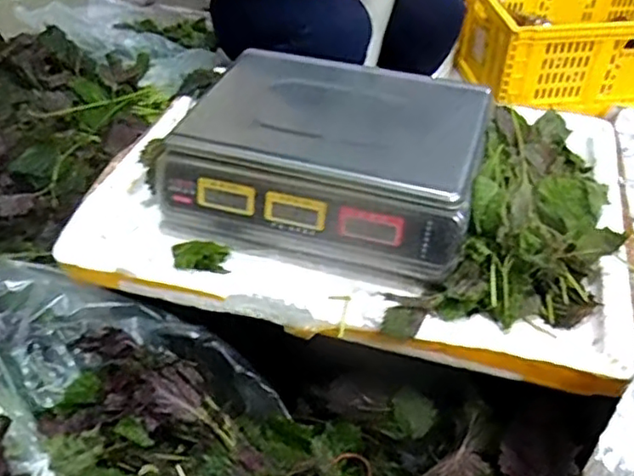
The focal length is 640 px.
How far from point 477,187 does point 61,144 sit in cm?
71.4

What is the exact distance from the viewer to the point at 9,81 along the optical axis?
3.947 ft

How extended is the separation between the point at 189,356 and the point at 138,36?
38.87 inches

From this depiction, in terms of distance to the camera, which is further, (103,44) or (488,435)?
(103,44)

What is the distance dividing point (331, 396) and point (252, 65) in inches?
16.26

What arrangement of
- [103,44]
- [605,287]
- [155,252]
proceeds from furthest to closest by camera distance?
[103,44]
[155,252]
[605,287]

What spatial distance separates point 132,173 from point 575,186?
1.721 feet

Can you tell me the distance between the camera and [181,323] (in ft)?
2.386

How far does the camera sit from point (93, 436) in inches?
24.66

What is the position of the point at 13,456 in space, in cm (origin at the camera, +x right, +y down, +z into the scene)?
(-28.8, 20.8, 60.7)

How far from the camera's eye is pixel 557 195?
70.1cm

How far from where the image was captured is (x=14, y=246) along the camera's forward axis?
0.929 metres

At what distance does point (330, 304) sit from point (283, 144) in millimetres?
183

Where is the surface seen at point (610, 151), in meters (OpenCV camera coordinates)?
(0.386, -0.113, 0.842)

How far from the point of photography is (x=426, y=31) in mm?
1038

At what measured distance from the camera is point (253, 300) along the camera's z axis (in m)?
0.622

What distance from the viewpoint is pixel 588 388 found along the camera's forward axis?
0.567m

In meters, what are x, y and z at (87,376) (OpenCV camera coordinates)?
(-0.254, 0.153, 0.707)

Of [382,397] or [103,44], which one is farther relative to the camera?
[103,44]

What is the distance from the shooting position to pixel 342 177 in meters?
0.648

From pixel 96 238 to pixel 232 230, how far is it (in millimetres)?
155

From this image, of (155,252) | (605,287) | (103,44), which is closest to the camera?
(605,287)

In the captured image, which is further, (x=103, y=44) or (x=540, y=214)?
(x=103, y=44)
